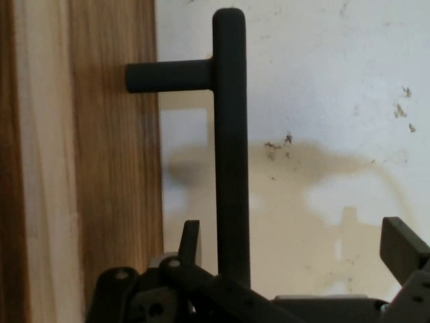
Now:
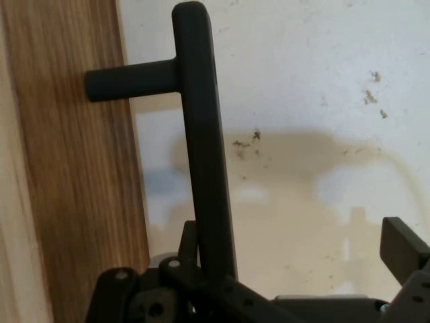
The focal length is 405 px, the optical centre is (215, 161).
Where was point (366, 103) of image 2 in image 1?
[396, 117]
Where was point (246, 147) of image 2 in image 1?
[277, 149]
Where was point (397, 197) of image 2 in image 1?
[418, 208]
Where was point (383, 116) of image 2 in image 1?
[412, 130]
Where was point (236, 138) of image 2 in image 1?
[268, 140]
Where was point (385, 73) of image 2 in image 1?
[416, 89]
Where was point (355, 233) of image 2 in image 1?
[375, 240]
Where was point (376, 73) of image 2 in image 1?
[408, 88]
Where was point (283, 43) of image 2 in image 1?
[321, 54]
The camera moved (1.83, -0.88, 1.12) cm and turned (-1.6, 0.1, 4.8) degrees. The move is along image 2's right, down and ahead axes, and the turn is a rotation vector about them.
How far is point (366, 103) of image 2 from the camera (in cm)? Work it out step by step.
Same point in image 1: (396, 117)
Lens distortion: small
Corrected for the turn = (396, 117) rotated by (1.6, -0.1, -4.8) degrees = (391, 91)
Disparity in x = 391 - 366 = 25 px
Pixels from centre = 391 - 215 = 176 px
Depth = (focal length · move right - pixels from centre · move ahead) / disparity = (405 · 1.83 - 176 · 1.12) / 25 = (741.15 - 197.12) / 25 = 544.03 / 25 = 21.8 cm
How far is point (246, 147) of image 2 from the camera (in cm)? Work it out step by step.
Same point in image 1: (277, 149)
Lens distortion: small
Corrected for the turn = (277, 149) rotated by (1.6, -0.1, -4.8) degrees = (275, 133)
Disparity in x = 275 - 246 = 29 px
Pixels from centre = 275 - 215 = 60 px
Depth = (focal length · move right - pixels from centre · move ahead) / disparity = (405 · 1.83 - 60 · 1.12) / 29 = (741.15 - 67.2) / 29 = 673.95 / 29 = 23.2 cm
